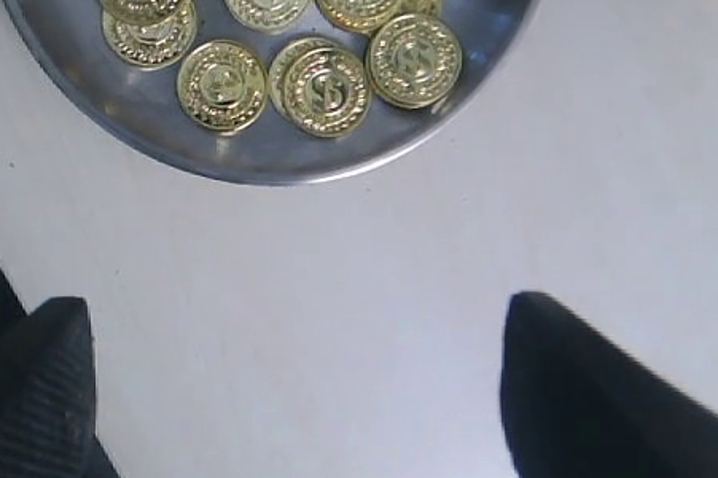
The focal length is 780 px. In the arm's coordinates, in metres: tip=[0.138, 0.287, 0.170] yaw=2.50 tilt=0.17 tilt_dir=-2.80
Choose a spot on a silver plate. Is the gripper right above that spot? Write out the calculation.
Silver plate: pixel (265, 164)
Spot straight below the gripper: (244, 120)
Gap right in the image ≈ 0.008 m
Gap up in the image ≈ -0.015 m
Image right, in the arm's axes = (cos(yaw), sin(yaw)) = (cos(2.50), sin(2.50)) = (-0.801, 0.598)
Image up, in the arm's axes = (-sin(yaw), cos(yaw)) = (-0.598, -0.801)
Move = gap right × image right + gap up × image up = 0.008 × (-0.801, 0.598) + (-0.015) × (-0.598, -0.801) = (0.003, 0.017) m
Goal = tip + move = (0.138, 0.287) + (0.003, 0.017) = (0.141, 0.304) m
Distance to move = √(0.003² + 0.017²) = 0.017 m
Lined up (within 0.02 m)? 0.017 < 0.02, so yes
